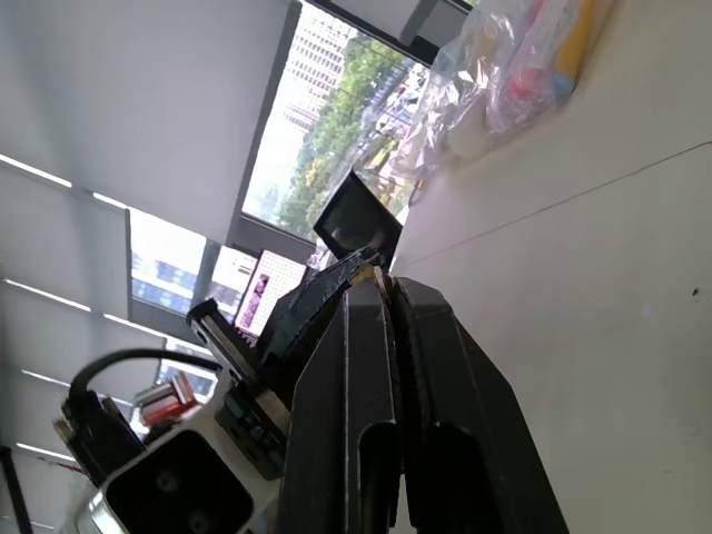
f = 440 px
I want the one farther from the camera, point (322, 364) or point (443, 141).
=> Point (443, 141)
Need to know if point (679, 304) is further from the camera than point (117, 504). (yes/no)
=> Yes
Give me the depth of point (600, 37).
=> 39.6 centimeters
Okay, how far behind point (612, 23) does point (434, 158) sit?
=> 20.0 centimeters
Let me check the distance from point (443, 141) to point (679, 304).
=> 36.3 centimeters
